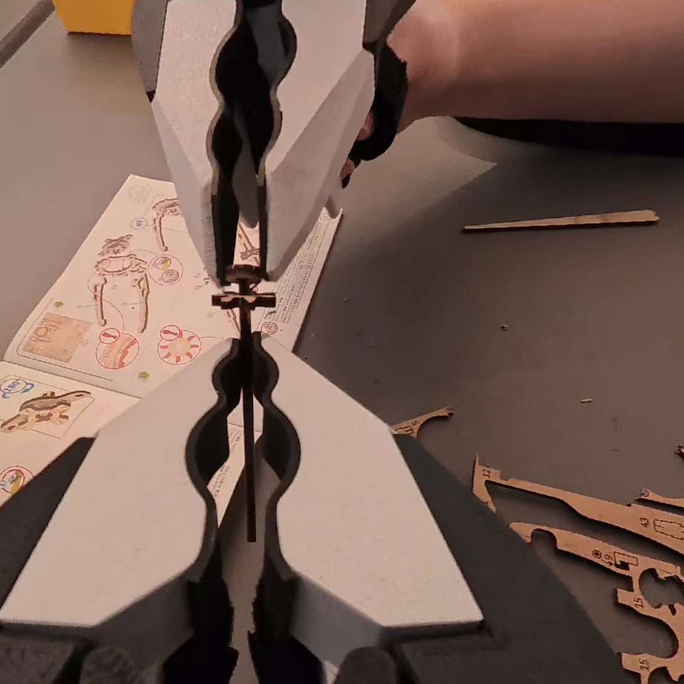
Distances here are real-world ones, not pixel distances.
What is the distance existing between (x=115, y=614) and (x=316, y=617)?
27 mm

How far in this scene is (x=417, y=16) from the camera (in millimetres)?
265

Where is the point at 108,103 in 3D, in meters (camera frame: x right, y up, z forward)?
(-0.181, 0.179, 0.373)

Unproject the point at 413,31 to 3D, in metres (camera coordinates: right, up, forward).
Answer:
(0.028, 0.141, 0.258)

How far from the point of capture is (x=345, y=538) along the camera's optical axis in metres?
0.074

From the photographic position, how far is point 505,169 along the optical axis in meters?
0.348

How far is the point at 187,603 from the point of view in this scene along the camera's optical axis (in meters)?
0.065

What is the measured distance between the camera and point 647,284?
11.73 inches

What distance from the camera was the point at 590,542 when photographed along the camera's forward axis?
0.681ft

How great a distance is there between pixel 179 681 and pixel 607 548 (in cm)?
16.6

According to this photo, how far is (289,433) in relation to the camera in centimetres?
9.6

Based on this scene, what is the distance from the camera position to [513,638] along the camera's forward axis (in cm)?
6.4

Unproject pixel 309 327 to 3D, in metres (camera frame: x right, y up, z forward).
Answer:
(-0.020, 0.006, 0.264)

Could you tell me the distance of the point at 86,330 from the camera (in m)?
0.247
